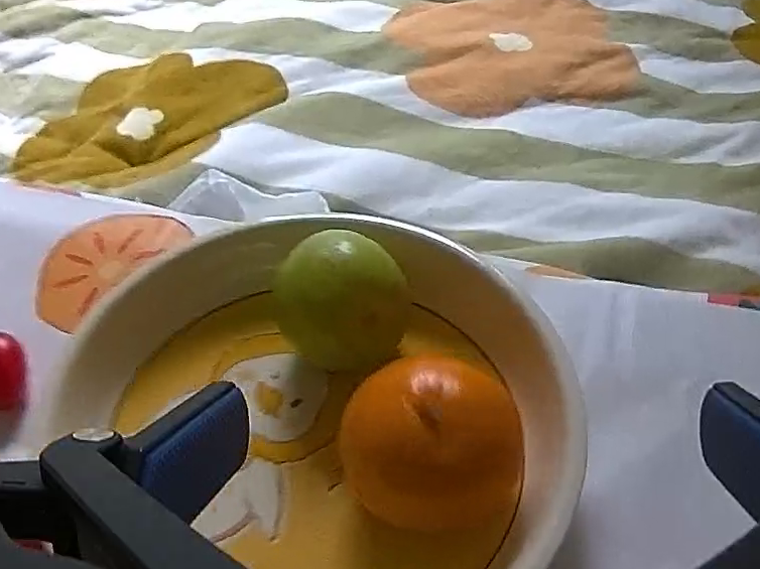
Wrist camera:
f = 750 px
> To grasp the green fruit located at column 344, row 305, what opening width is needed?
Looks like 5.4 centimeters.
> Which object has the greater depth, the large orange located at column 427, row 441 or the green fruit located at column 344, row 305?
I think the green fruit.
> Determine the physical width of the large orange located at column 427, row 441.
It measures about 6.0 centimeters.
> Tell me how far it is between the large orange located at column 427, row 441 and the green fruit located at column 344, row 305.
Estimated: 7.5 centimeters.
